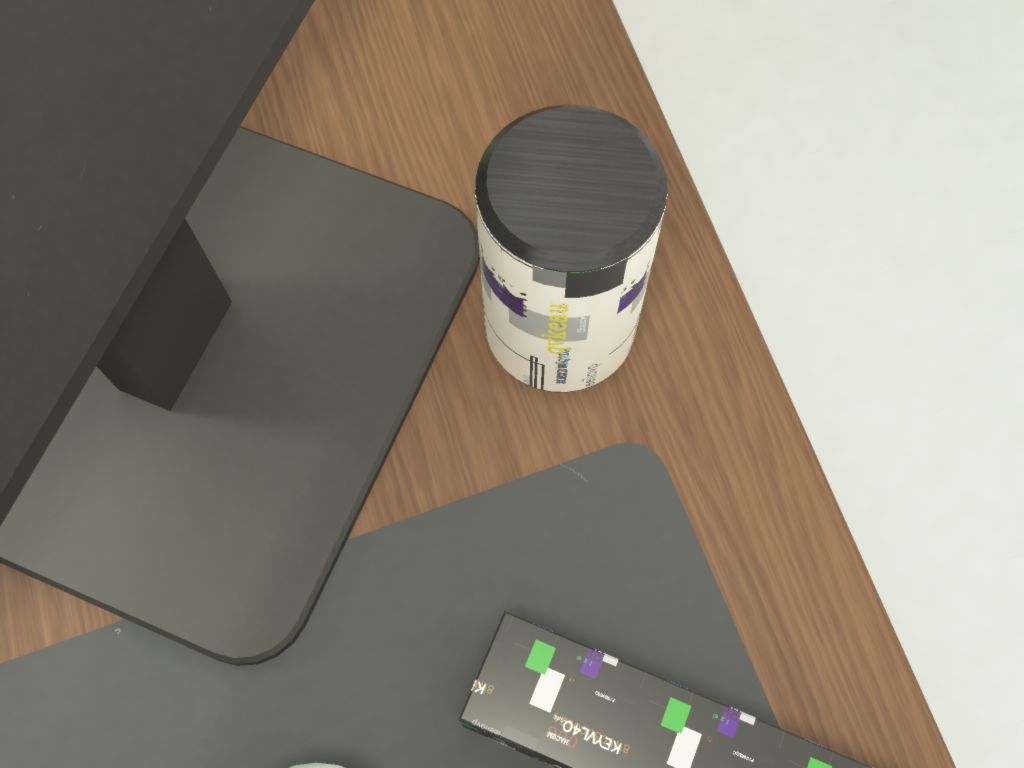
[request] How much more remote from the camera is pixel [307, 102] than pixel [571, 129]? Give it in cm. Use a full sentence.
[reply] Pixel [307, 102] is more remote from the camera than pixel [571, 129] by 15.0 cm.
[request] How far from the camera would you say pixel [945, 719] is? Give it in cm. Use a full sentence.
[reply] From where the picture was taken, pixel [945, 719] is about 109.8 cm away.
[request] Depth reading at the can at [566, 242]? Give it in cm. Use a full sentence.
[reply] The distance from the camera to the can at [566, 242] is 37.1 cm.
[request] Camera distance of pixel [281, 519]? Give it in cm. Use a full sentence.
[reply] The camera depth at pixel [281, 519] is 45.2 cm.
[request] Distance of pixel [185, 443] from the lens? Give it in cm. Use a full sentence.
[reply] Relative to the camera, pixel [185, 443] sits at a depth of 46.3 cm.
